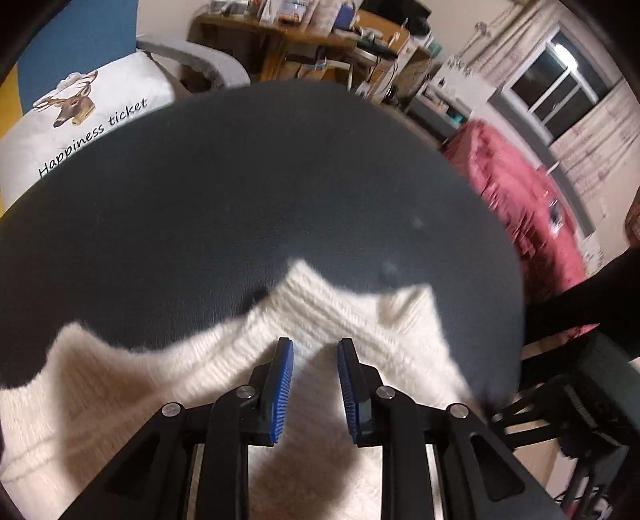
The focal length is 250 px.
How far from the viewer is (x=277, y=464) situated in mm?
91

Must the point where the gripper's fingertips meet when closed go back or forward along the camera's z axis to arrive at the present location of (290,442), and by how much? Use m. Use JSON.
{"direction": "back", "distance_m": 0.031}

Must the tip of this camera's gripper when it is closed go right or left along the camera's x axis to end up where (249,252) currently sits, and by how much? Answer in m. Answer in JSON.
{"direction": "left", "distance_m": 0.042}

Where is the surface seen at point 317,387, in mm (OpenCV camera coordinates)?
(1, 56, 117)

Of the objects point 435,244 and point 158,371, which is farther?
point 435,244

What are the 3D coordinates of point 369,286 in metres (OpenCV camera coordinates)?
(0.040, 0.006, 0.176)

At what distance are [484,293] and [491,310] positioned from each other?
0.022 m

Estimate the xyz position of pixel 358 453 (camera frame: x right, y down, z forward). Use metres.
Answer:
(0.023, 0.092, 0.103)

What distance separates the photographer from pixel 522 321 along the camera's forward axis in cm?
25.2

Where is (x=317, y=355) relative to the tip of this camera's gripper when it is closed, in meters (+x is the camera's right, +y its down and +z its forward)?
(0.001, 0.006, -0.006)

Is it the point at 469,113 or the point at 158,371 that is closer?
the point at 158,371

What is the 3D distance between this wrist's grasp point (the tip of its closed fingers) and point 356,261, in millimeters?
76

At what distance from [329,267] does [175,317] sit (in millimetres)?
105

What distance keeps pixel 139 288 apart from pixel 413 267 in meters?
0.208

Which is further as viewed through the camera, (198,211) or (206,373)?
(198,211)

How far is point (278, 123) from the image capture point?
22.7 centimetres

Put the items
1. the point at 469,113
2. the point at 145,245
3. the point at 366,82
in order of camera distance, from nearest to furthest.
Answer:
the point at 145,245
the point at 366,82
the point at 469,113

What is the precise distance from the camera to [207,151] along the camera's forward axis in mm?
179

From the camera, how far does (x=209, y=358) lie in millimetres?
107

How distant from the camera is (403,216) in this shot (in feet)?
0.744

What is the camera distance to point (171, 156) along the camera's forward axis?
16.4 centimetres

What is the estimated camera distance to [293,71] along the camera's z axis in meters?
0.681

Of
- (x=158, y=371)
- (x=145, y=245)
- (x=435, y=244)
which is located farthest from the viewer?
(x=435, y=244)

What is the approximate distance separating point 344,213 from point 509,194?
2.402ft

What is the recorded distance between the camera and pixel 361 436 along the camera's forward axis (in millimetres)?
63

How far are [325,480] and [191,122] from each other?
30.5 cm
